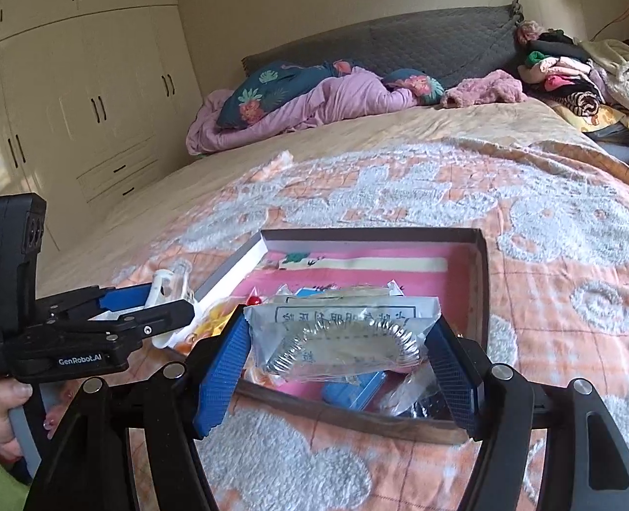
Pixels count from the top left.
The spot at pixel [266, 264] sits 0.4 m from the camera.
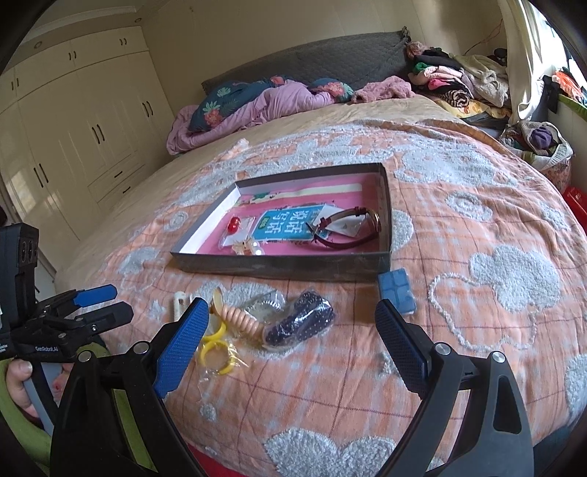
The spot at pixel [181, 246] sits 0.3 m from the camera.
